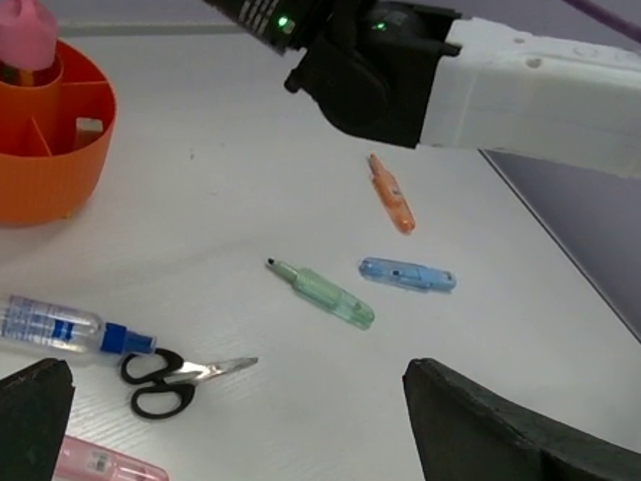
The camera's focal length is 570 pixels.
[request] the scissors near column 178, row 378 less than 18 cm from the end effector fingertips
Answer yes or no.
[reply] No
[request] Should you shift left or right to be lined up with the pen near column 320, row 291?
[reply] Pretty sure it's right.
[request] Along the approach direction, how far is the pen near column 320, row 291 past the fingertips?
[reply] I'd say 27.1 cm.
